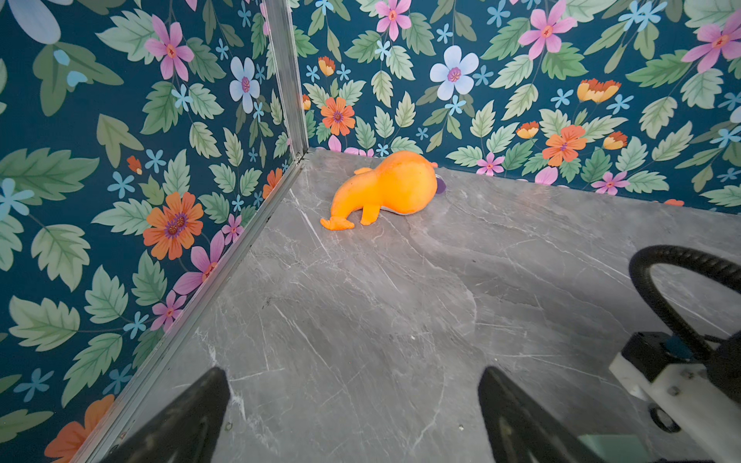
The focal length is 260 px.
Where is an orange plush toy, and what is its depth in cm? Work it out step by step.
Pixel: (397, 187)
Opposite edges: (330, 211), (433, 171)
Size in the image = sqrt((433 - 330)**2 + (211 - 171)**2) = 110 px
Actual size ~ 19.6 cm
Depth = focal length * actual size / size in the image = 260 * 19.6 / 110 = 46.3 cm
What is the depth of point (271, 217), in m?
0.505
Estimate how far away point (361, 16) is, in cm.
48.8
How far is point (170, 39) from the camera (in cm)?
34.4
